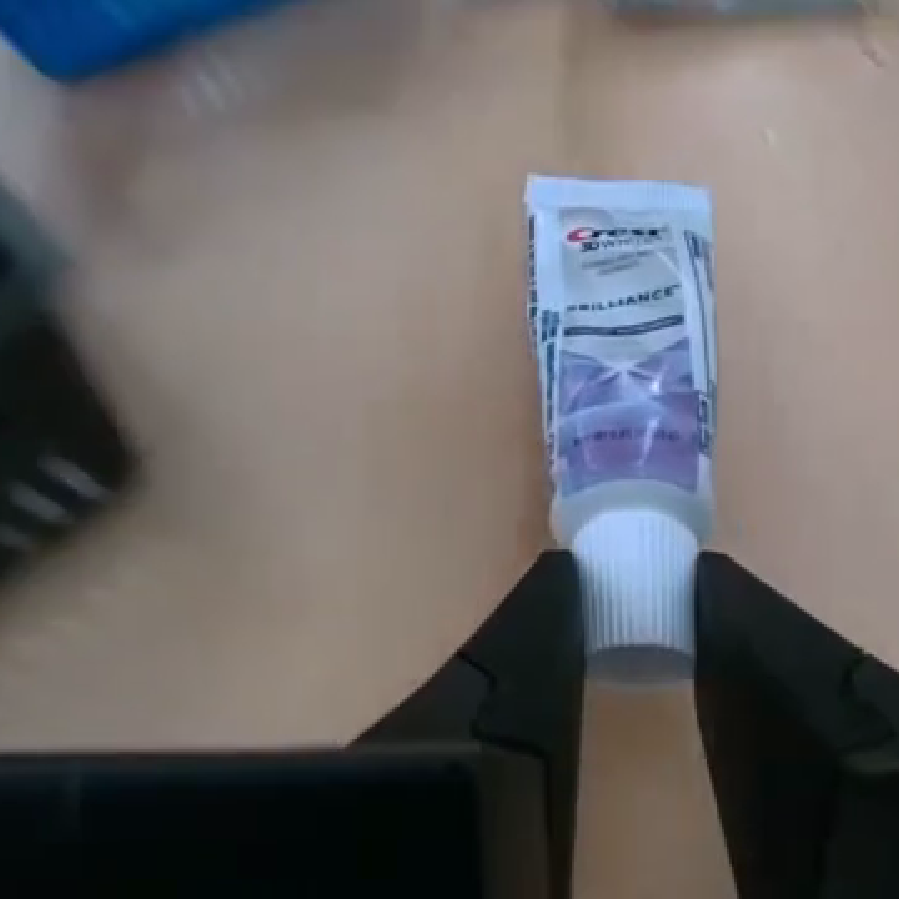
**Does the toothpaste tube fit in 1.2 cm of space side to side? (Y/N)**
N.

**What is the depth value of the toothpaste tube in cm? Leave out the unit.**
11.6

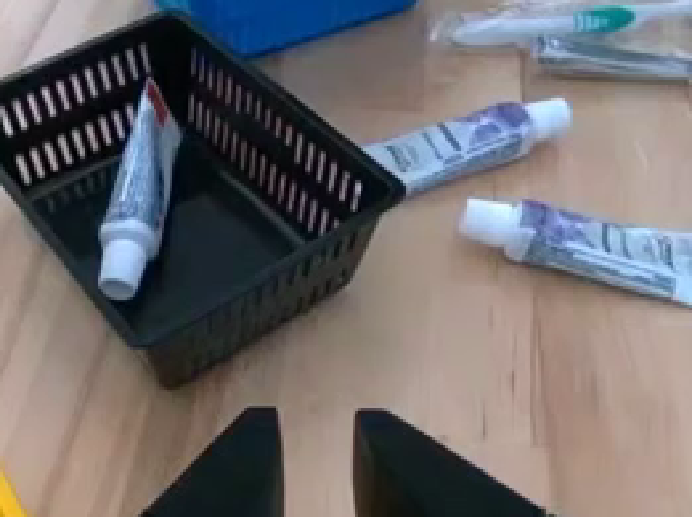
**Does the black bin fit in 5 cm of space side to side? (Y/N)**
N.

**What is the depth value of the black bin in cm? Leave out the unit.**
37.6

